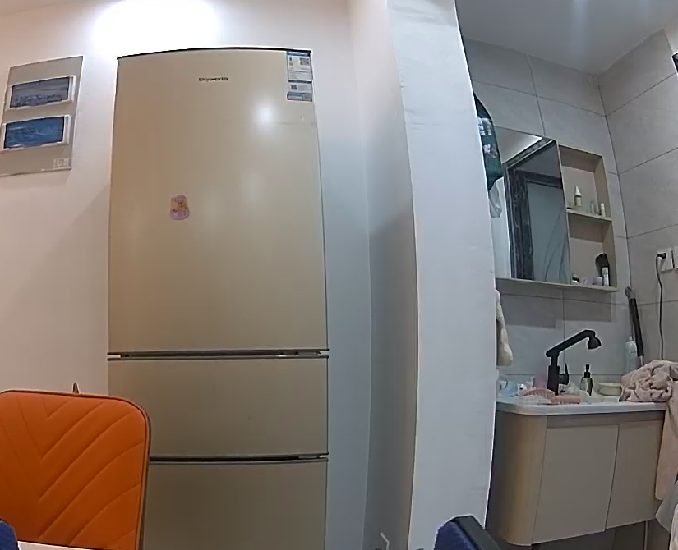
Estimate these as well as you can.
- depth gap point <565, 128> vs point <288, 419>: 0.9 meters
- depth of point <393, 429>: 1.4 meters
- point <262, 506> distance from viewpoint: 1.1 meters
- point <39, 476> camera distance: 0.6 meters
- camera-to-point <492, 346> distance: 1.3 meters
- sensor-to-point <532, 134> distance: 2.0 meters
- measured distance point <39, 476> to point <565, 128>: 2.3 meters
